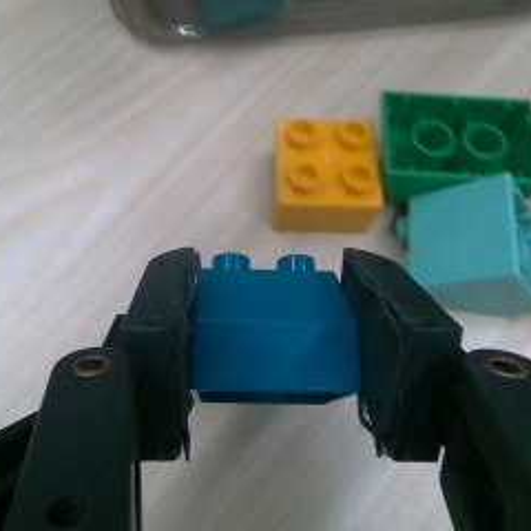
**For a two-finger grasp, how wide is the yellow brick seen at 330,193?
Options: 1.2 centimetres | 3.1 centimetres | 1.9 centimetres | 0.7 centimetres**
3.1 centimetres

